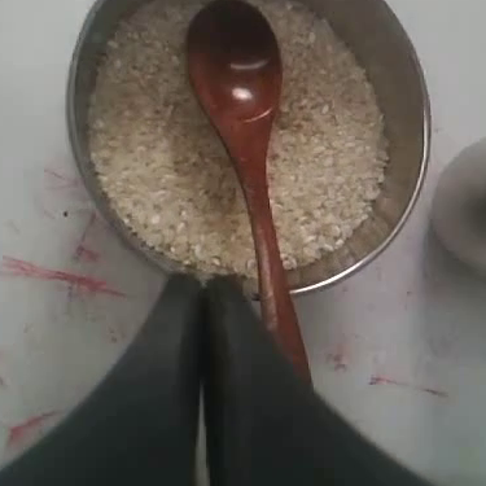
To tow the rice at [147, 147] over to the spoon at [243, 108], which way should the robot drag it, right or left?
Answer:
Right
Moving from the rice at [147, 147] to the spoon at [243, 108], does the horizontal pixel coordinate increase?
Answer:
Yes
